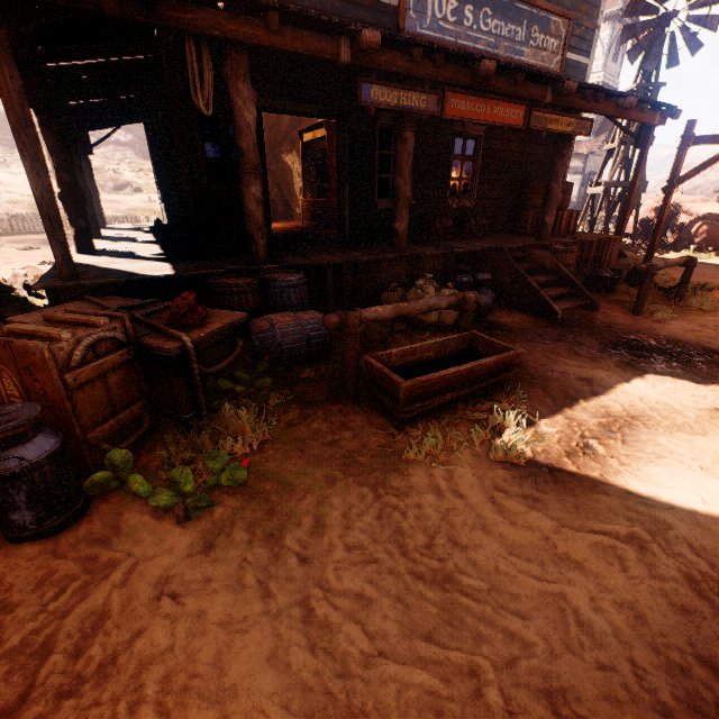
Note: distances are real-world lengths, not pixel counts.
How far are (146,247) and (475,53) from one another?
616cm

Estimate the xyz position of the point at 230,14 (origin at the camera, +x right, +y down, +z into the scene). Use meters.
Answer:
(-1.35, -3.61, 3.76)

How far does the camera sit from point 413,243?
743 centimetres

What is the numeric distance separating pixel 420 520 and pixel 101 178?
36682mm

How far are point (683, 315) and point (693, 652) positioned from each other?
22.2 ft

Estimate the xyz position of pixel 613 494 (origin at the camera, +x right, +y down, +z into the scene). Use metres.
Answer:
(1.81, 0.96, 2.56)

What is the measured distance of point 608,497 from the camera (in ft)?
8.29

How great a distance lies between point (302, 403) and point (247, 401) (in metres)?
0.53

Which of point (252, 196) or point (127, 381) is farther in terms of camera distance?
point (252, 196)

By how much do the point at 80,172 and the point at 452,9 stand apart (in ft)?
24.3

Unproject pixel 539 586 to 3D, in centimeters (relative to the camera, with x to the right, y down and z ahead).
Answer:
(97, 123, 194)

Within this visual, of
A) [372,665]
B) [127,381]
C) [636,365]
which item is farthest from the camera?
[636,365]

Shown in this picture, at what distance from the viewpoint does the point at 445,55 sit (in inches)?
206

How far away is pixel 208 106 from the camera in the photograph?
413 cm

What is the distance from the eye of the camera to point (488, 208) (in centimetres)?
924

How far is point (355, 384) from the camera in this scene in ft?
12.0

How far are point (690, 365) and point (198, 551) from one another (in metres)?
5.76

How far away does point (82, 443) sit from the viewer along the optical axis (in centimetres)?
252

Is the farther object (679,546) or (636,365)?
(636,365)

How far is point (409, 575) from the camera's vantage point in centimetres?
202

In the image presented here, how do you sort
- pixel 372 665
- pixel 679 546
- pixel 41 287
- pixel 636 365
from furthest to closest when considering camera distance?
pixel 636 365
pixel 41 287
pixel 679 546
pixel 372 665

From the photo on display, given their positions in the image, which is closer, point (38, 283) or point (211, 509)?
point (211, 509)

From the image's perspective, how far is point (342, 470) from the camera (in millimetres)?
2766
